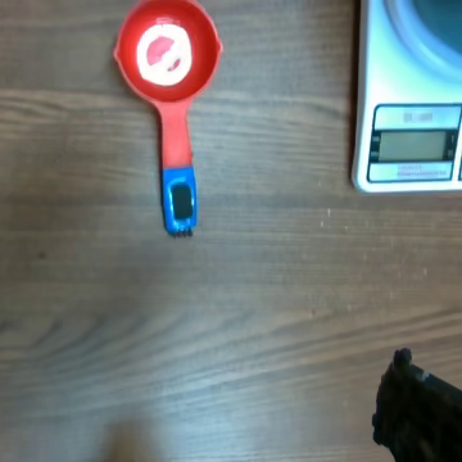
The left-right offset of the scoop with respect to the end effector is 0.4 inches left.
From the lens, the white scale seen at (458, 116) is about 11.6 inches away.
The left/right gap between the gripper fingers and the white scale measures 7.7 inches right.
Along the gripper's pointing direction, the scoop lies ahead of the fingertips by 8.9 inches.
